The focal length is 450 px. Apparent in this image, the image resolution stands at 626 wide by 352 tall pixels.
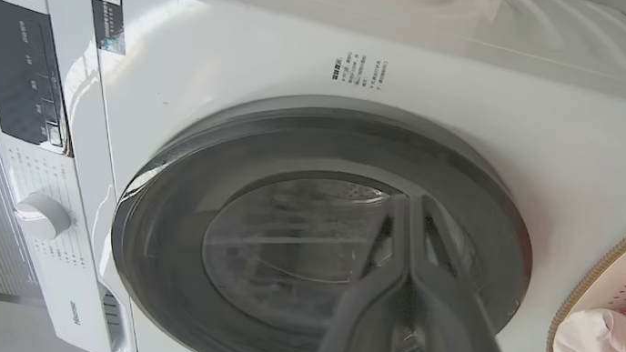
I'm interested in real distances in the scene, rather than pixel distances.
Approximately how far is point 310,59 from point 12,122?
1.079ft

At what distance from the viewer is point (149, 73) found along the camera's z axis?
1.503 feet

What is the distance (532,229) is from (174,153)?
0.403m

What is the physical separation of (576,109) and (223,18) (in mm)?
347

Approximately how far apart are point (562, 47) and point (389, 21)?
8.51 inches

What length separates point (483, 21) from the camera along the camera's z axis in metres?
0.508

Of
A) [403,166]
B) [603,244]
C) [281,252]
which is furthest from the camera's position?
[281,252]

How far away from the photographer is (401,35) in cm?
40.5

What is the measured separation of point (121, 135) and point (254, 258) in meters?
0.224

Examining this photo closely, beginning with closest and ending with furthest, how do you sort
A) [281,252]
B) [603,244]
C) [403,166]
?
[403,166]
[603,244]
[281,252]

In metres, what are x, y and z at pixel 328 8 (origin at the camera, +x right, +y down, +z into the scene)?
(0.015, -0.159, 0.426)

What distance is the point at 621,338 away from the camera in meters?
0.472

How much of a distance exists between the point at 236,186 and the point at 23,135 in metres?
0.233

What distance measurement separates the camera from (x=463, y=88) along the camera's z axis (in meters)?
0.415

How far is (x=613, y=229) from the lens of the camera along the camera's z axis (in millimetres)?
485

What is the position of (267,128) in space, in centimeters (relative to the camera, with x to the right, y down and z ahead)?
(-3.9, -4.2, 41.4)

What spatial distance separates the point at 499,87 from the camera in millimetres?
409

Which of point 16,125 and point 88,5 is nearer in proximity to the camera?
point 88,5

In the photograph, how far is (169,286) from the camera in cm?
59.4

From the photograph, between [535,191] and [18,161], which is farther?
[18,161]

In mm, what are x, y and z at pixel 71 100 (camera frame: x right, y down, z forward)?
(-237, -75, 491)

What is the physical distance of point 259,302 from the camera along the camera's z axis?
26.52 inches

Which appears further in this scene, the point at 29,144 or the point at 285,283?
the point at 285,283
